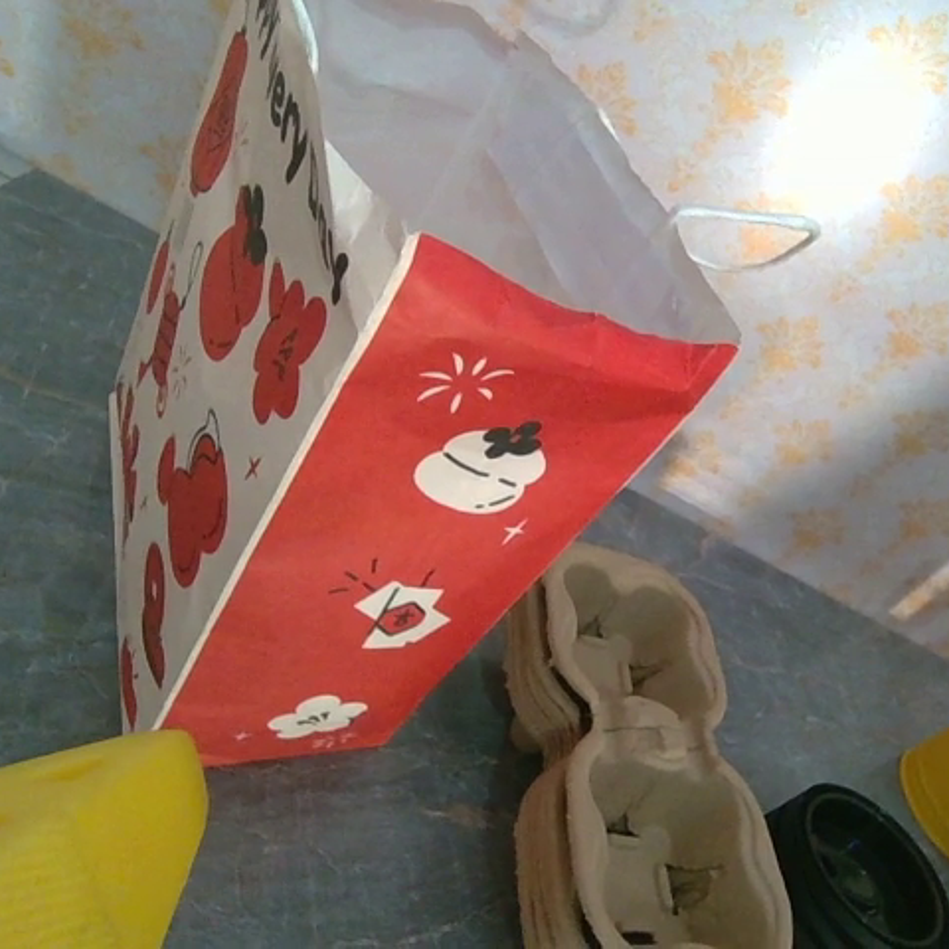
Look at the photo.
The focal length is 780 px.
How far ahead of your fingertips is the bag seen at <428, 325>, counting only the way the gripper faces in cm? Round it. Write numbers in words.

Ten centimetres

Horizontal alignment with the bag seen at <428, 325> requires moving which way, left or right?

Left

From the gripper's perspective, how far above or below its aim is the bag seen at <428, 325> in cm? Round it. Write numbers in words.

Up: three centimetres

